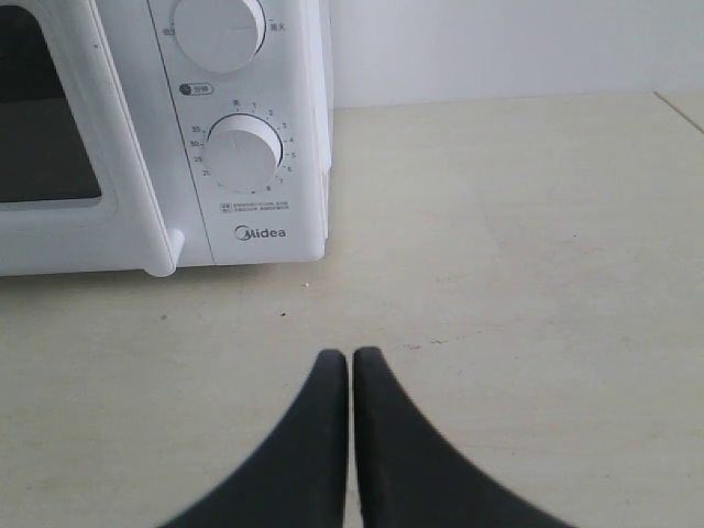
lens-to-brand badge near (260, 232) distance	37.6 centimeters.
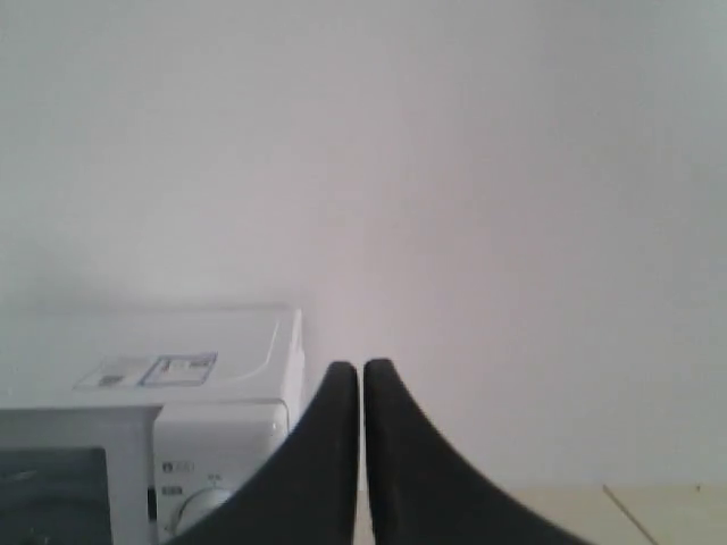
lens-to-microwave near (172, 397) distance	38.0 centimeters.
